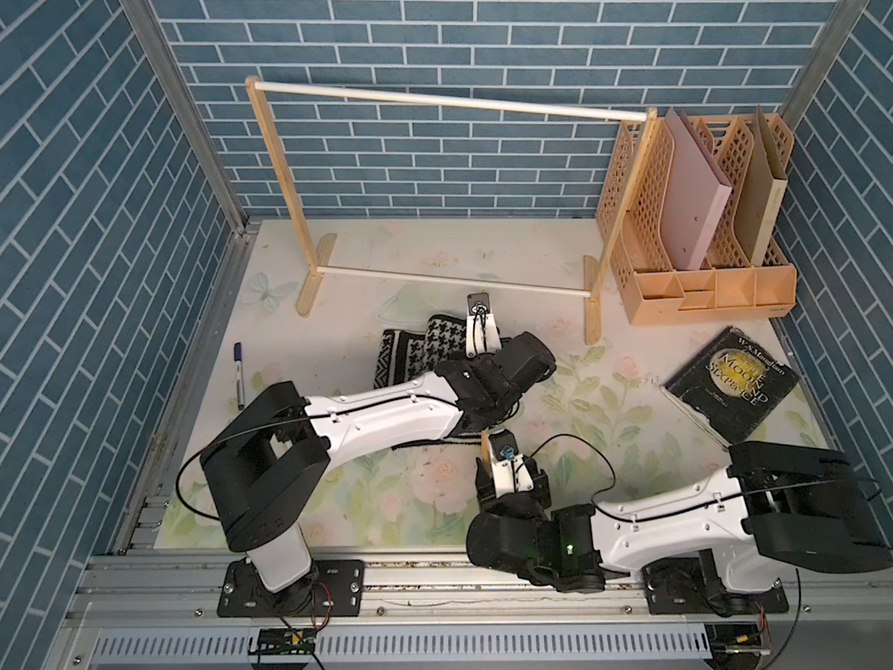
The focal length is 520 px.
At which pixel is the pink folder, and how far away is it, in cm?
(698, 191), 89.0 cm
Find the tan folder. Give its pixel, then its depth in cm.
(765, 182), 90.1 cm
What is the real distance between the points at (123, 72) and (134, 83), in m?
0.02
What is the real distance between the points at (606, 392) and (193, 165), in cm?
94.9
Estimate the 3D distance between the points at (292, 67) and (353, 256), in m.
0.41
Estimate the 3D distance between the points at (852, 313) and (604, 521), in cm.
63.9
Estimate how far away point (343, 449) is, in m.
0.47
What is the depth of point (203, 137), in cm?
106.5
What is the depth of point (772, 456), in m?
0.47
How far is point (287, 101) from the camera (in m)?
1.03
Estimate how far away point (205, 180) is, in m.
1.14
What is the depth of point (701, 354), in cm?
99.9
